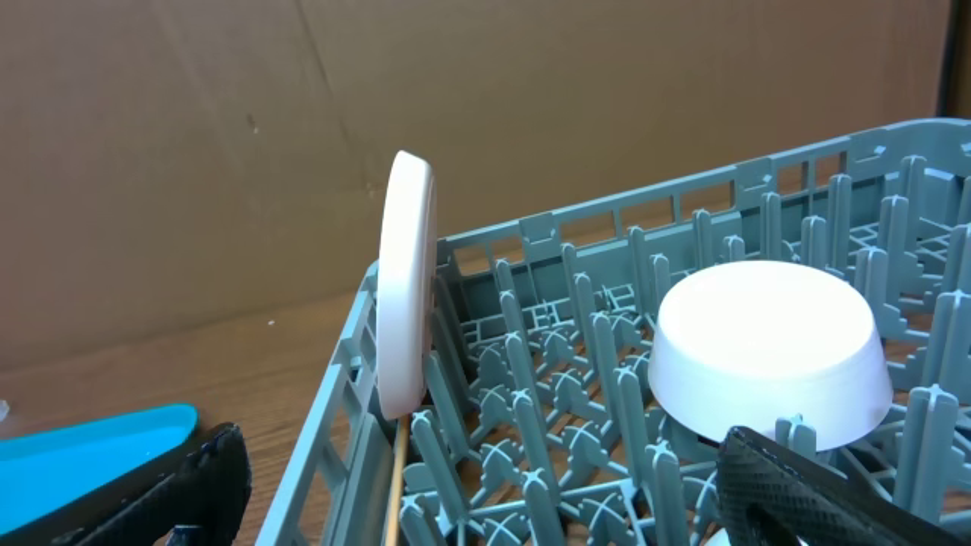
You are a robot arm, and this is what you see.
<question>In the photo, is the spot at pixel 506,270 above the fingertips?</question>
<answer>yes</answer>
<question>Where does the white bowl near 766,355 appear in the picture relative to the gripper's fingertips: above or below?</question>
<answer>above</answer>
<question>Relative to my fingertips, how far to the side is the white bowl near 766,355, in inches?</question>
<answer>right 5.2 inches</answer>
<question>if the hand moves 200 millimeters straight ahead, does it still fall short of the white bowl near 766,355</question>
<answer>no</answer>
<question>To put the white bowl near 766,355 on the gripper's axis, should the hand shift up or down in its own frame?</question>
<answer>down</answer>
